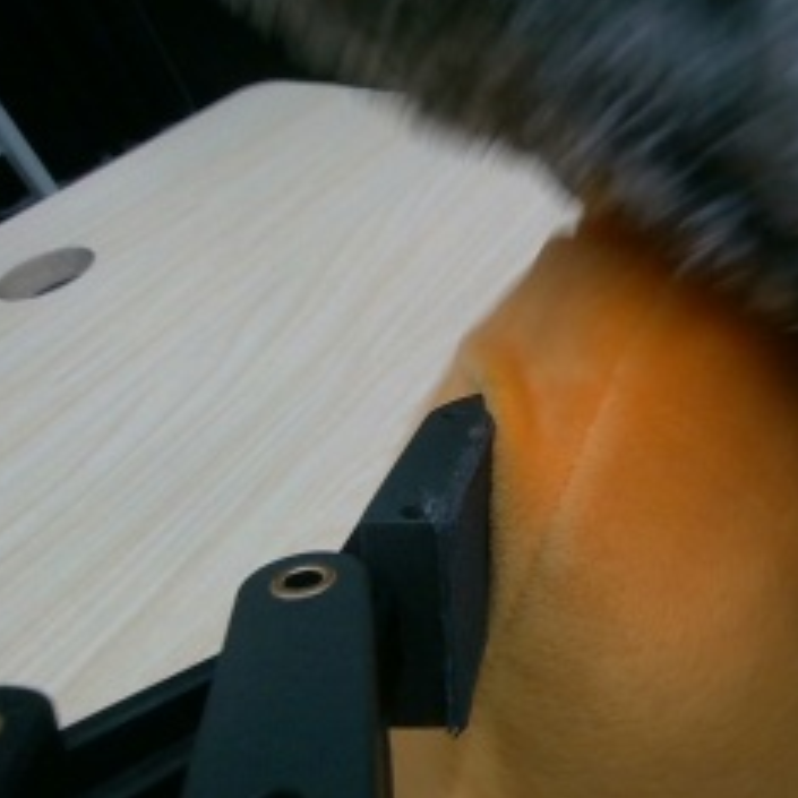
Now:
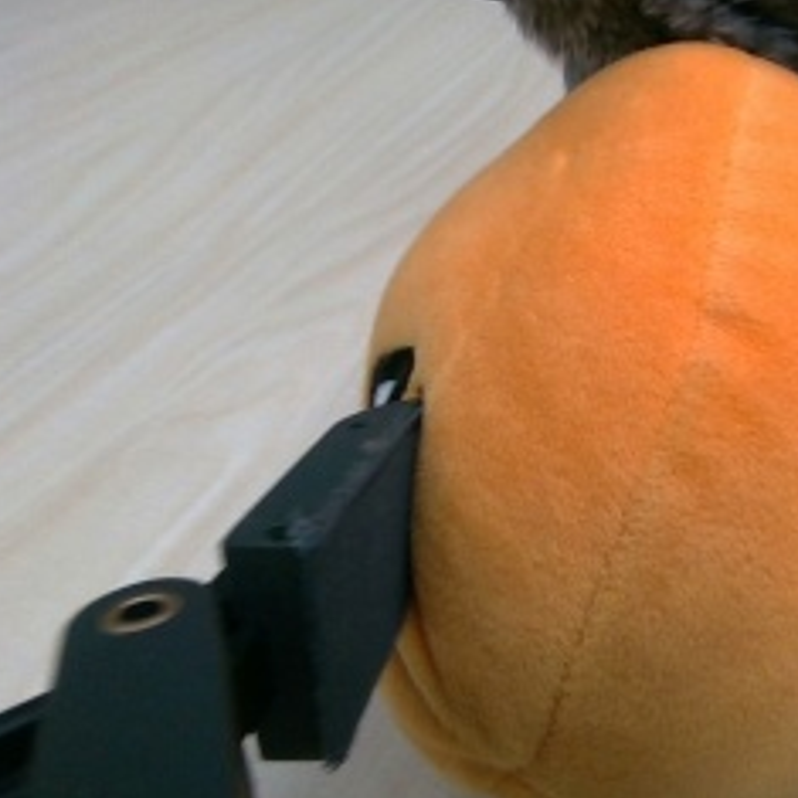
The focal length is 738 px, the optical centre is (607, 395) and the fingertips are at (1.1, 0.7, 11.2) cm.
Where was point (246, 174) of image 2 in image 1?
[370, 308]
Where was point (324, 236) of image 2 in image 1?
[432, 360]
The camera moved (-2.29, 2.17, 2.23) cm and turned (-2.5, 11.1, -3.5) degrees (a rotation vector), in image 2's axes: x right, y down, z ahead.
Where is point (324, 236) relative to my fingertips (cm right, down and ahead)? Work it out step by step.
Match in image 1: (432, 360)
Lens distortion: small
Corrected for the turn = (432, 360) rotated by (2.5, -11.1, 3.5) degrees = (275, 308)
Disparity in y = 308 − 236 = 72 px
Pixels from centre = 308 − 395 = -87 px
Depth = (focal length × move down − pixels from centre × move ahead) / disparity = (738 × 2.17 − (-87) × 2.23) / 72 = (1601.46 − (-194.01)) / 72 = 1795.47 / 72 = 24.9 cm
Right of the camera = (x − centre x) × depth / focal length = (324 − 607) × 24.9 / 738 = -9.5 cm
Down from the camera = (y − centre y) × depth / focal length = (236 − 395) × 24.9 / 738 = -5.4 cm
From the fingertips = (right, down, depth) − fingertips = (-9.5, -5.4, 24.9) − (1.1, 0.7, 11.2) = (-10.6, -6.1, 13.7) cm
Would closing now pinch that exact spot? no
